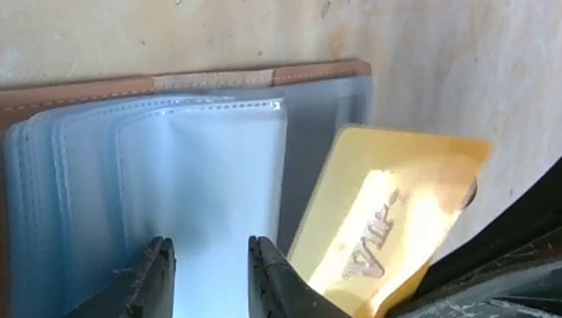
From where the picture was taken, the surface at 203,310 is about 0.17 meters away.
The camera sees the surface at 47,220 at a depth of 0.12 meters.
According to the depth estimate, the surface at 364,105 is 0.22 meters from the camera.
